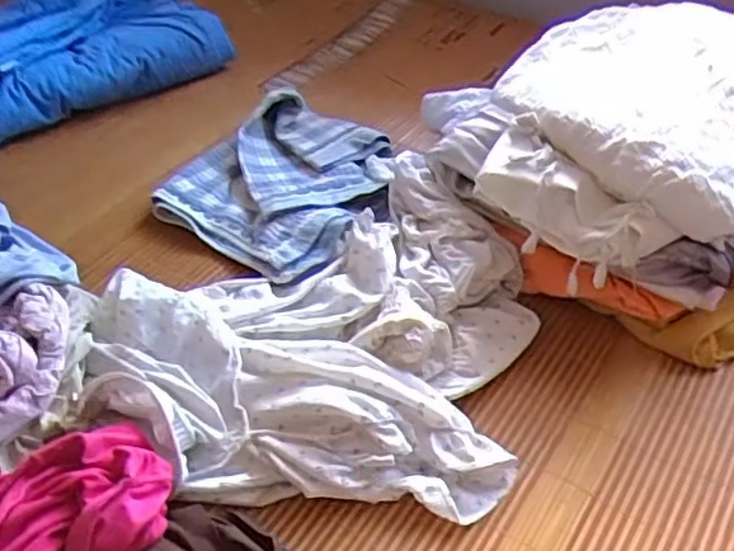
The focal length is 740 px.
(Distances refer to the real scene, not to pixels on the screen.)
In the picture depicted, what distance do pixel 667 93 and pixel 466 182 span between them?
21.4cm

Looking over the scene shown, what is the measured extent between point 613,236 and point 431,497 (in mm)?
270

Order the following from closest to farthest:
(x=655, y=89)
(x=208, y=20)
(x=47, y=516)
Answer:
(x=47, y=516), (x=655, y=89), (x=208, y=20)

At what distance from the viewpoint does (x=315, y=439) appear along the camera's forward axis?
1.941 ft

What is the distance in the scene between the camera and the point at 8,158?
948 millimetres

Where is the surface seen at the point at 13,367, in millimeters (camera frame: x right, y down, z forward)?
(-279, 73, 586)

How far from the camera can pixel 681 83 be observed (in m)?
0.700

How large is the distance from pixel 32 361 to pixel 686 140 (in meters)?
0.587

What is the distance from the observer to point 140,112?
1083mm

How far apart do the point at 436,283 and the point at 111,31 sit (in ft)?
2.322

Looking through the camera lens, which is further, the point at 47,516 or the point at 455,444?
the point at 455,444

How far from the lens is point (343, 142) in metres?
0.928

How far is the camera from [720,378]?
0.668m

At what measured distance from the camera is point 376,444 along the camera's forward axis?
0.588 m

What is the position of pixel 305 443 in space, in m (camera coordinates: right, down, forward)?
(-0.049, 0.134, 0.590)

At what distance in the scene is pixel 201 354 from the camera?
0.658 metres

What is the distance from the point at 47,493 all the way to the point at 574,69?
62.4 cm

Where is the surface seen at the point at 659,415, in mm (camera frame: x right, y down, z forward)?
(253, 121, 641)

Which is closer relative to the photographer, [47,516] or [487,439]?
[47,516]

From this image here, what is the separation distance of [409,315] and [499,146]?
200 mm

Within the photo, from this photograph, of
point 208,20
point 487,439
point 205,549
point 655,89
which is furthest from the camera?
point 208,20

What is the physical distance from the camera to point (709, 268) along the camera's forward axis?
0.656 m

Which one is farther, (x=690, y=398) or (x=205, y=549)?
(x=690, y=398)
